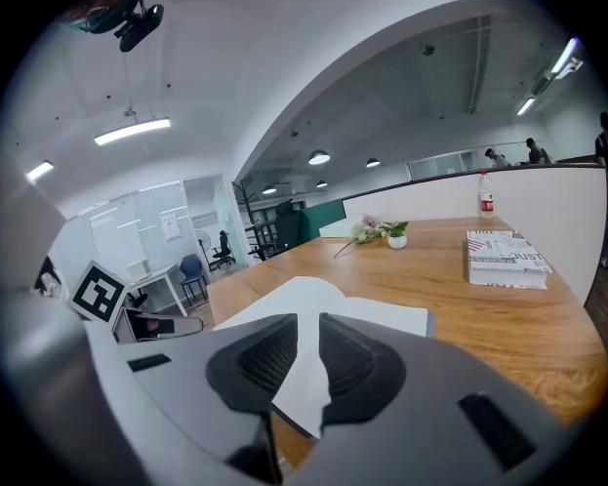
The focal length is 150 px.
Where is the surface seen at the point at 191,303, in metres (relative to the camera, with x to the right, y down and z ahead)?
(-2.101, 1.136, 2.279)

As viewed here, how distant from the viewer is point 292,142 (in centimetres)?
371.6

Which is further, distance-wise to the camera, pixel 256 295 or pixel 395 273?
pixel 256 295

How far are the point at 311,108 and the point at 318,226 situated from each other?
114.78 inches

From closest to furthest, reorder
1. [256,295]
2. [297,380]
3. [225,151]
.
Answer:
[297,380] → [256,295] → [225,151]

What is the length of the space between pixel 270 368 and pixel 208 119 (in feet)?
12.81

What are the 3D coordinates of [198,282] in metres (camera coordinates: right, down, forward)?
(-1.999, 0.746, 2.428)

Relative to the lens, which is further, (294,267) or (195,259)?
(195,259)

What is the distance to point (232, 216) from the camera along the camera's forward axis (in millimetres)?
3082

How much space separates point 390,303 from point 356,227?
45.7 centimetres

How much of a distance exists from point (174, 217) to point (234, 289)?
3.12m

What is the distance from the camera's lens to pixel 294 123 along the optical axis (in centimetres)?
292.1

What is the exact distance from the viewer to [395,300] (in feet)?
0.75

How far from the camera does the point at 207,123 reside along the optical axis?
7.543 ft

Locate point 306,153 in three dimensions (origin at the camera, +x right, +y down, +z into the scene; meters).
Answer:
(0.084, -2.914, 4.396)

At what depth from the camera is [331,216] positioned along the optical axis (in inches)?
49.59

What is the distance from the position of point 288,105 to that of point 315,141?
10.071 ft

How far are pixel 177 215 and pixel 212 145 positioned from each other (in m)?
1.66

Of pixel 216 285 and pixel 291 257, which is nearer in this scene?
pixel 216 285

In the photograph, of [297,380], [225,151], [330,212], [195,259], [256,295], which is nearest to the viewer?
[297,380]

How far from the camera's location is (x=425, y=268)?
28.3 cm

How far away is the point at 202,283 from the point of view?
254.2 cm

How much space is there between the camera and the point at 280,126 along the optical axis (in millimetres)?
1582
